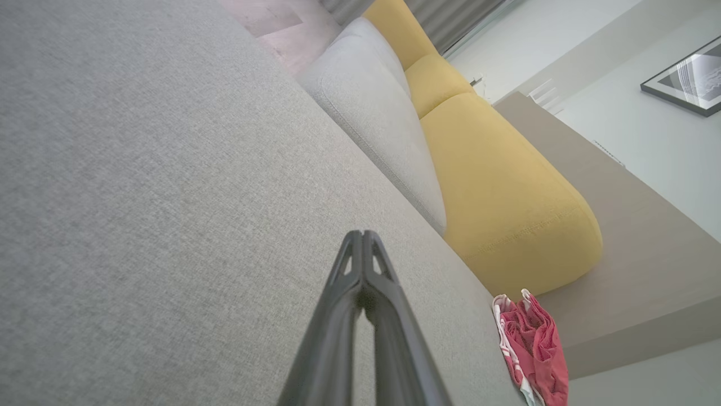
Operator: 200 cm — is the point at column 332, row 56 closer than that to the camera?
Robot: yes
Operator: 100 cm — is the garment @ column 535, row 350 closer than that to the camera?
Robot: yes
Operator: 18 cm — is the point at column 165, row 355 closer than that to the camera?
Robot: yes
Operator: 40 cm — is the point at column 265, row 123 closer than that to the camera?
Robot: yes
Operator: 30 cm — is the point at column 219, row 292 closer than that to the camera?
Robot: yes
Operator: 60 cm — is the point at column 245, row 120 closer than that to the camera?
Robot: yes
